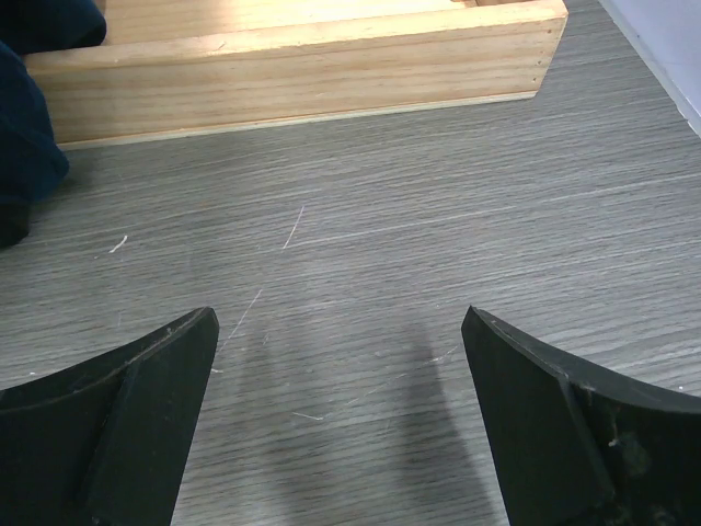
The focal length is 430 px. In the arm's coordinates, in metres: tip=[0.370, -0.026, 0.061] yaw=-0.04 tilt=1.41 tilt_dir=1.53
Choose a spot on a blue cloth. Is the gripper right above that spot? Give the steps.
Blue cloth: at (35, 26)
Spot straight below the gripper: (343, 364)
Offset right in the image ~ -0.148 m
Offset up in the image ~ 0.147 m
Image right, in the arm's axes = (cos(yaw), sin(yaw)) = (cos(-0.04), sin(-0.04)) = (0.999, -0.040)
Image up, in the arm's axes = (-sin(yaw), cos(yaw)) = (0.040, 0.999)
Move = offset right * image right + offset up * image up = -0.148 * (0.999, -0.040) + 0.147 * (0.040, 0.999) = (-0.142, 0.153) m
New position = tip + move = (0.370, -0.026) + (-0.142, 0.153) = (0.228, 0.127) m
Distance to move = sqrt((-0.142)**2 + 0.153**2) = 0.209 m
Lined up (within 0.02 m)? 0.209 >= 0.02, so no
